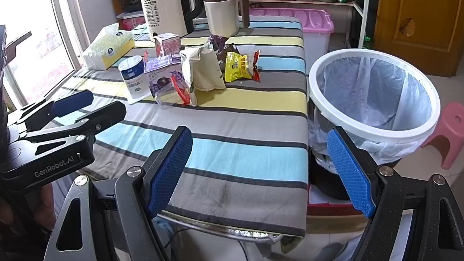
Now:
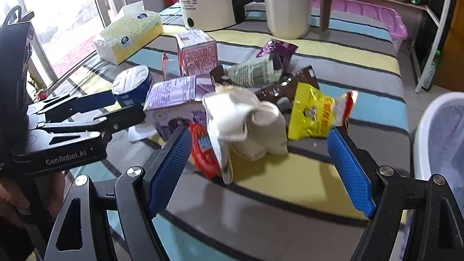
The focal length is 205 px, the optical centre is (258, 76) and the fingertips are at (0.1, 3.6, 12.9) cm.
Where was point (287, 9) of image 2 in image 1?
[221, 17]
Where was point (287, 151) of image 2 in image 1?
[225, 87]
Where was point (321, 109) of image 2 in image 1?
[240, 61]
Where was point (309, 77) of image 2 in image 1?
[233, 48]
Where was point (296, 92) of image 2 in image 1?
[226, 57]
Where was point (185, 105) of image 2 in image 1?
[167, 67]
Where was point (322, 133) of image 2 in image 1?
[243, 75]
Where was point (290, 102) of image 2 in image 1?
[223, 62]
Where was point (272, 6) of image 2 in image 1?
[211, 17]
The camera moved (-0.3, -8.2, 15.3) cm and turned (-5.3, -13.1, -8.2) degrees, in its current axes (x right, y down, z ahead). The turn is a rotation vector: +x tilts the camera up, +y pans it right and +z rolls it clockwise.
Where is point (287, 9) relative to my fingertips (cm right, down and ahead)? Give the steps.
Same point in image 1: (221, 17)
Lens distortion: small
With the camera's turn undone = (221, 17) rotated by (5.3, 13.1, 8.2) degrees = (278, -5)
Disparity in y = -5 - 9 = -14 px
Pixels from centre = -5 - 76 = -81 px
Depth = (focal length * move down - pixels from centre * move ahead) / disparity = (205 * (-8.2) - (-81) * 15.3) / (-14) = (-1681 - (-1239.3)) / (-14) = -441.7 / (-14) = 31.6 cm
Right of the camera: about 4.8 cm
Down from the camera: about -10.8 cm
From the fingertips = (right, down, depth) - fingertips = (4.8, -10.8, 31.6) - (0.1, 3.6, 12.9) = (4.7, -14.4, 18.7) cm
Would the fingertips close on that exact spot? no
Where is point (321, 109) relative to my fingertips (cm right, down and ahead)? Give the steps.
Same point in image 1: (240, 61)
Lens distortion: small
With the camera's turn undone = (240, 61) rotated by (5.3, 13.1, 8.2) degrees = (291, 42)
Disparity in y = 42 - 109 = -67 px
Pixels from centre = 42 - 76 = -34 px
Depth = (focal length * move down - pixels from centre * move ahead) / disparity = (205 * (-8.2) - (-34) * 15.3) / (-67) = (-1681 - (-520.2)) / (-67) = -1160.8 / (-67) = 17.3 cm
Right of the camera: about 5.5 cm
Down from the camera: about 2.9 cm
From the fingertips = (right, down, depth) - fingertips = (5.5, 2.9, 17.3) - (0.1, 3.6, 12.9) = (5.4, -0.7, 4.4) cm
Would the fingertips close on that exact spot? no
